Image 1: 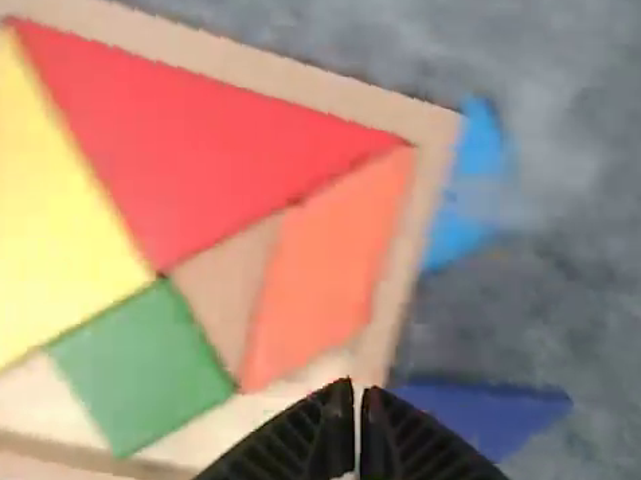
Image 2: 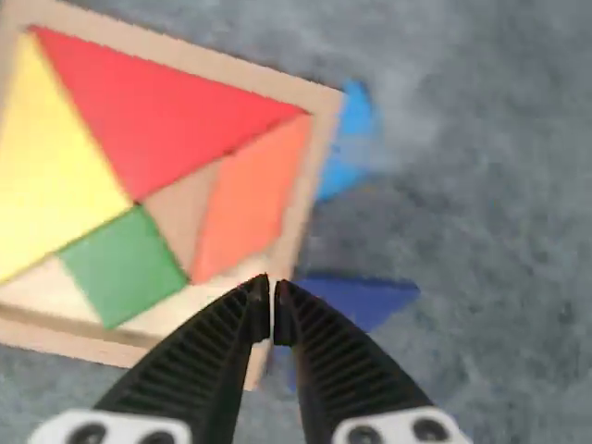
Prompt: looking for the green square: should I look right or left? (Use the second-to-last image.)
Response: left

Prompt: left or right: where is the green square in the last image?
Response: left

